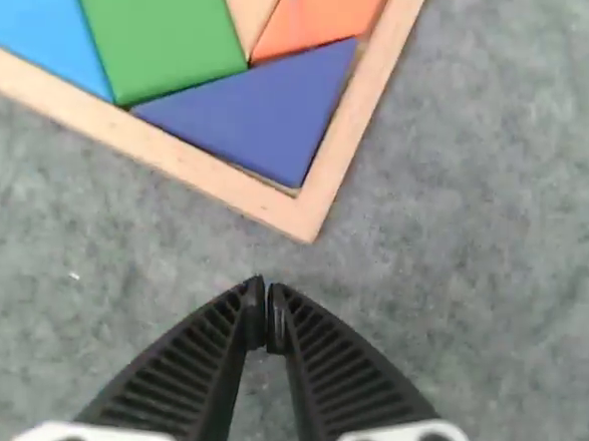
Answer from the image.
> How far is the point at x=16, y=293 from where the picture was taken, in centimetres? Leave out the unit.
11.6
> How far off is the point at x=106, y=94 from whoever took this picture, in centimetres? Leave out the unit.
11.6
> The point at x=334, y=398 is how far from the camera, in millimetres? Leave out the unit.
87
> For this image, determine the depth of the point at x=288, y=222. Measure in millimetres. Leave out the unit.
125
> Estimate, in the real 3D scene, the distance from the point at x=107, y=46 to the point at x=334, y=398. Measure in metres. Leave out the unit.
0.101
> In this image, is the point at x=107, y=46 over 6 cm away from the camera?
Yep.
